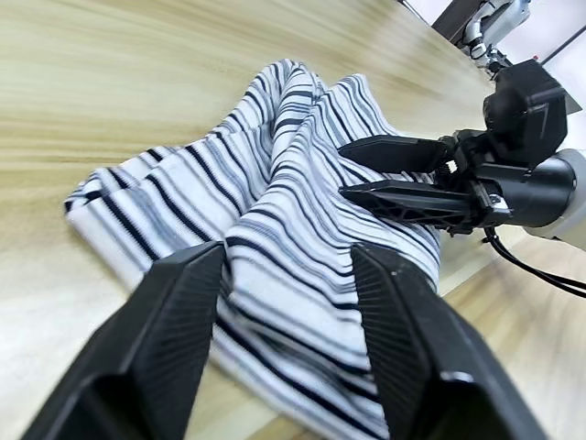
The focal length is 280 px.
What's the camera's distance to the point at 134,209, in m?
0.110 m.
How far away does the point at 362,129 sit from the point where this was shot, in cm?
23.7 cm.
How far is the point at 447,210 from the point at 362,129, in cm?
10.2 cm.
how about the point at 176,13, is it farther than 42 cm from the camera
No.
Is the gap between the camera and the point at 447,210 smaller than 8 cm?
No.
